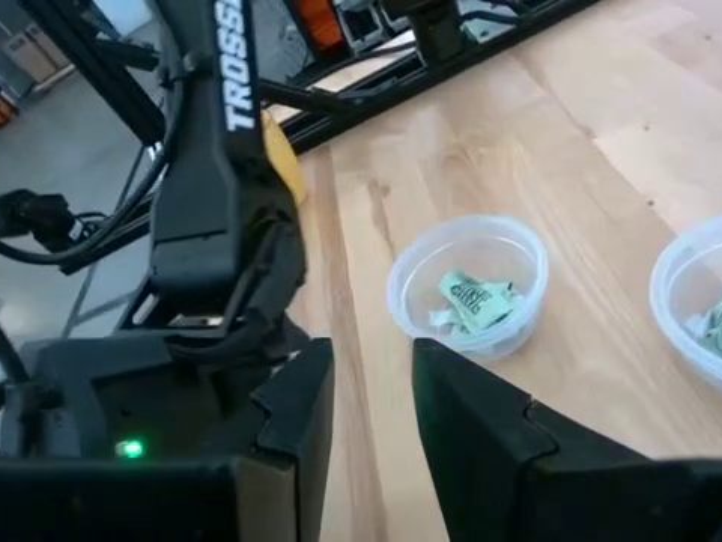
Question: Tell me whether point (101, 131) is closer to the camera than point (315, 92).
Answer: nope

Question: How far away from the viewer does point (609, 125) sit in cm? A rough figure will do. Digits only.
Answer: 43

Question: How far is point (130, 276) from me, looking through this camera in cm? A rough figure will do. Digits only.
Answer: 233

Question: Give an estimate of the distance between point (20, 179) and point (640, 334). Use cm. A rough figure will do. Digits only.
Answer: 483

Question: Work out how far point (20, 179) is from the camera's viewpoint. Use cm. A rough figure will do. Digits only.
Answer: 392

